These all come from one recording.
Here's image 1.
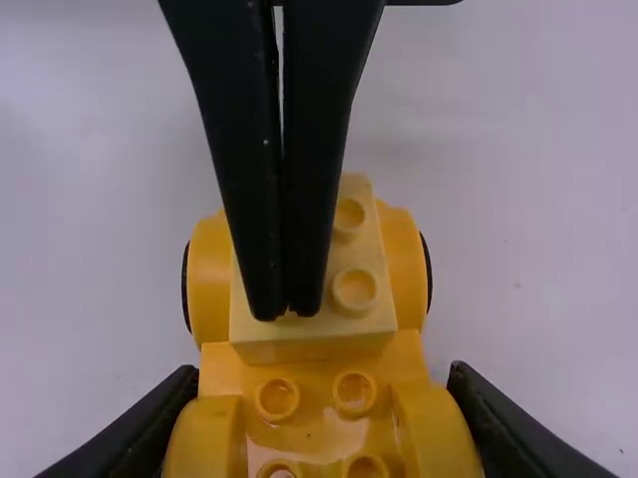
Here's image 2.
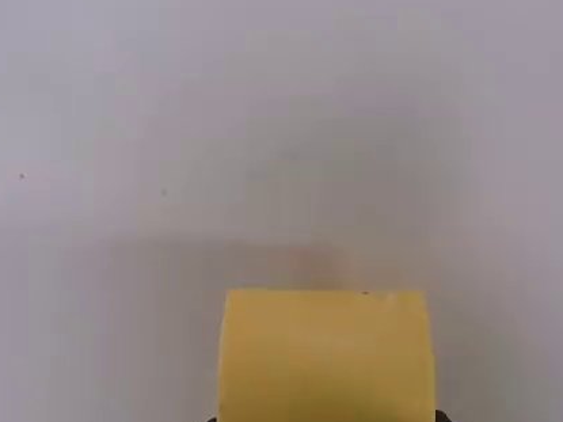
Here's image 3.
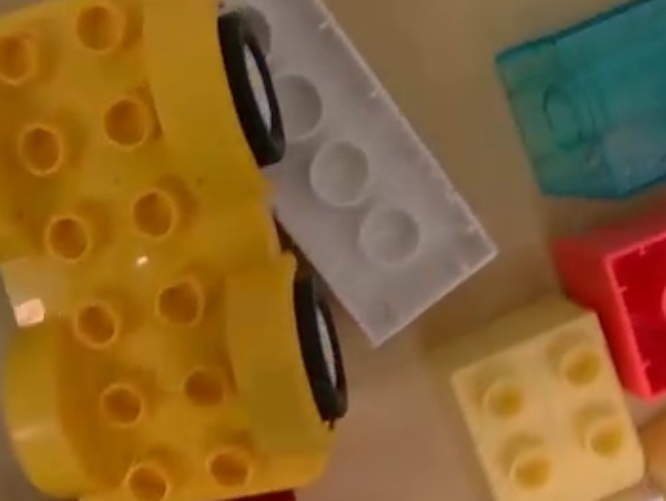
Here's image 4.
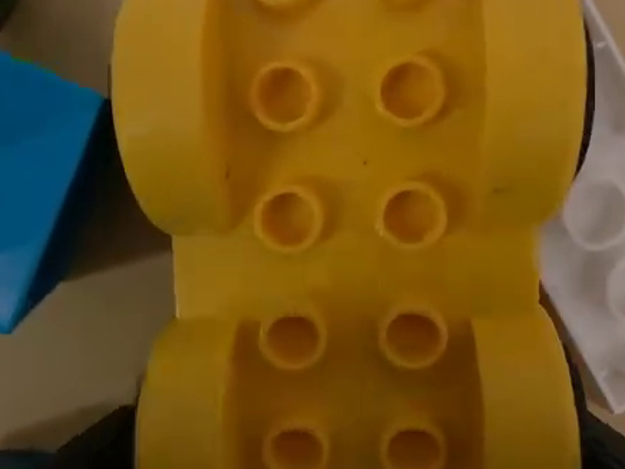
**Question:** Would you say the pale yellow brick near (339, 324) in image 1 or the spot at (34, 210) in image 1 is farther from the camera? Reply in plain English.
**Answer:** My answer is the spot at (34, 210) in image 1.

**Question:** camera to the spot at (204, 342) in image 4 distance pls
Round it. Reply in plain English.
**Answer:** 7 centimetres, roughly.

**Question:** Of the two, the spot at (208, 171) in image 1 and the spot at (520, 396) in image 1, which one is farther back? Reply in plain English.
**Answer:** Farther: the spot at (208, 171) in image 1

